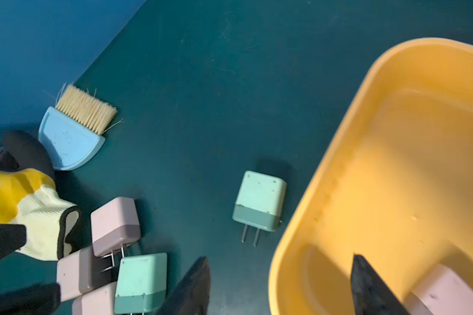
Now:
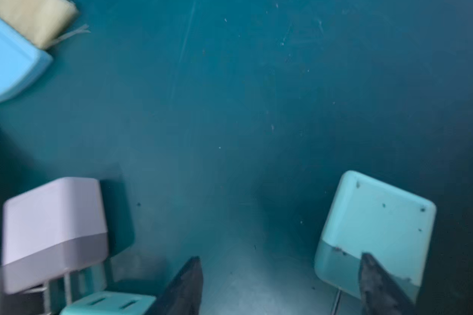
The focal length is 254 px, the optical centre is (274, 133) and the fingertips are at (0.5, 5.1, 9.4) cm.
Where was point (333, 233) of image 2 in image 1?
[239, 199]
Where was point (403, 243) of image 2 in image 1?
[266, 197]
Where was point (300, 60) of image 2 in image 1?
[231, 121]
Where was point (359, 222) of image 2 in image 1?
[249, 192]
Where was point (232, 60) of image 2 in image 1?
[197, 126]
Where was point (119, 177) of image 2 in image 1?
[143, 197]
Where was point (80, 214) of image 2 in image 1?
[126, 213]
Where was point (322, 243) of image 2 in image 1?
[235, 204]
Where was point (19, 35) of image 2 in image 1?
[88, 129]
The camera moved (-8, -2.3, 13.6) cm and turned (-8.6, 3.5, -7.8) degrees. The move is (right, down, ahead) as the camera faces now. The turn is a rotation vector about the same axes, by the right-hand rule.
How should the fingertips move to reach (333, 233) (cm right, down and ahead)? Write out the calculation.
Match in image 1: (239, 199)
Lens distortion: small
Without the rotation = (239, 199) rotated by (8.6, -3.5, 7.8) degrees = (218, 154)
Disparity in x = 218 − 333 = -115 px
Pixels from centre = 218 − 274 = -56 px
Depth = (focal length × move right − pixels from centre × move ahead) / disparity = (254 × (-8) − (-56) × 13.6) / (-115) = (-2032 − (-761.6)) / (-115) = -1270.4 / (-115) = 11.0 cm
Right of the camera ≈ 2.6 cm
Down from the camera ≈ 4.1 cm
From the fingertips = (right, down, depth) − fingertips = (2.6, 4.1, 11.0) − (0.5, 5.1, 9.4) = (2.1, -1.0, 1.6) cm
Between the fingers? no
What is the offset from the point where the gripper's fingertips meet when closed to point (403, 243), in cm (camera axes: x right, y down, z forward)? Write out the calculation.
Match in image 1: (266, 197)
Lens distortion: small
Without the rotation = (266, 197) rotated by (8.6, -3.5, 7.8) degrees = (245, 155)
Disparity in x = 245 − 403 = -158 px
Pixels from centre = 245 − 274 = -29 px
Depth = (focal length × move right − pixels from centre × move ahead) / disparity = (254 × (-8) − (-29) × 13.6) / (-158) = (-2032 − (-394.4)) / (-158) = -1637.6 / (-158) = 10.4 cm
Right of the camera ≈ 5.3 cm
Down from the camera ≈ 4.2 cm
From the fingertips = (right, down, depth) − fingertips = (5.3, 4.2, 10.4) − (0.5, 5.1, 9.4) = (4.8, -0.9, 1.0) cm
Between the fingers? maybe
